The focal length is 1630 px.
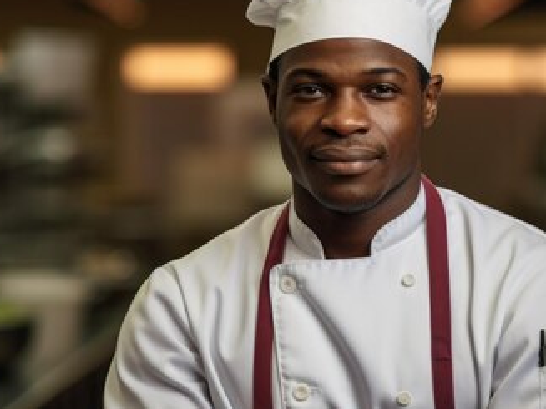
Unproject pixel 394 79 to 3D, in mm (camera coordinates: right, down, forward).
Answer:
(122, -125, 1629)

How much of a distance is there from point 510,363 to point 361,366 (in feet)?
0.50

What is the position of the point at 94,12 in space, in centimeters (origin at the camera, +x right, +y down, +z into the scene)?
(-72, -77, 659)

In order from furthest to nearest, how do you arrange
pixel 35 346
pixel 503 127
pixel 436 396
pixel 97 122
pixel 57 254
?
pixel 97 122 → pixel 503 127 → pixel 57 254 → pixel 35 346 → pixel 436 396

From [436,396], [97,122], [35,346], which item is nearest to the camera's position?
[436,396]

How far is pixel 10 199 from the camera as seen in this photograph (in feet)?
24.6

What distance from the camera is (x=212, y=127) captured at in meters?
12.6

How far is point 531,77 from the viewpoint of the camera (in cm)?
1401

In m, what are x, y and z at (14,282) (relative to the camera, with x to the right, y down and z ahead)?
(-0.70, 0.21, 4.46)

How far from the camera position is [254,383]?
1691 mm

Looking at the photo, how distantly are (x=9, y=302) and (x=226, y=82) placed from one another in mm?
9988

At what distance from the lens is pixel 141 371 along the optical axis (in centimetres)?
172

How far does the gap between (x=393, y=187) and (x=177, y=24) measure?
492 inches

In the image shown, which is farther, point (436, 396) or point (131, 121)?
point (131, 121)

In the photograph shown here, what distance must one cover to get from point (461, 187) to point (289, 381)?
7452mm

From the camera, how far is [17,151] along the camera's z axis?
738 centimetres

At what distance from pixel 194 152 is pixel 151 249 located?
2.14 m

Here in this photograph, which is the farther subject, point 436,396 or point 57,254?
point 57,254

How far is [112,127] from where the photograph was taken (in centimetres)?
1402

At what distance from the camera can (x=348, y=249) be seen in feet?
5.70

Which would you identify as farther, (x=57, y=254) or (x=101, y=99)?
(x=101, y=99)

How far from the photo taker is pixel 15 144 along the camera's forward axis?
24.0 feet

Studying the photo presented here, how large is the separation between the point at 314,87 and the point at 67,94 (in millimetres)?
6070
